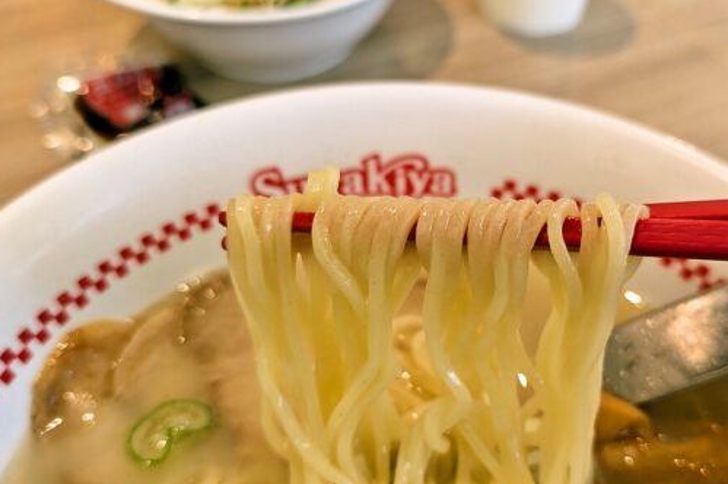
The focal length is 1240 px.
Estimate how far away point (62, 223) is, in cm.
25.1
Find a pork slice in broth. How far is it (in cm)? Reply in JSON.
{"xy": [140, 384], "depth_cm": 26.0}
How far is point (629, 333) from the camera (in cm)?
25.5
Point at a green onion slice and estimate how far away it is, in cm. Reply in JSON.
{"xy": [167, 429], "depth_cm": 25.5}
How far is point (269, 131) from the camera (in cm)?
27.0
